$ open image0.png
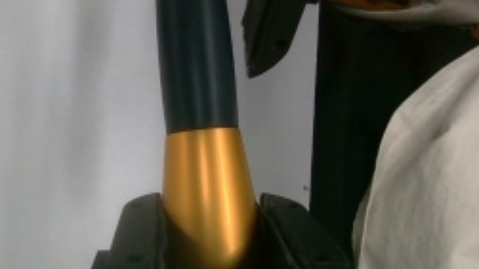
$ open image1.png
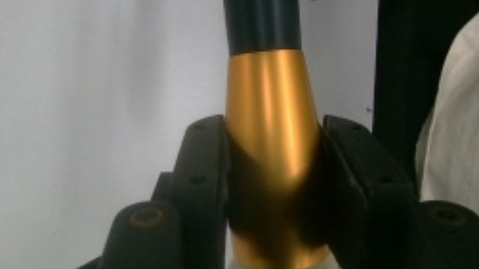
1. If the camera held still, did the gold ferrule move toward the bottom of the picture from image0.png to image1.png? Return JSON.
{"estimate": "no"}
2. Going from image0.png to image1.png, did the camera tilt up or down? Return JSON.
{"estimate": "down"}
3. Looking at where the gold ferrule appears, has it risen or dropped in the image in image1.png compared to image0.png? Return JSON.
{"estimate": "risen"}
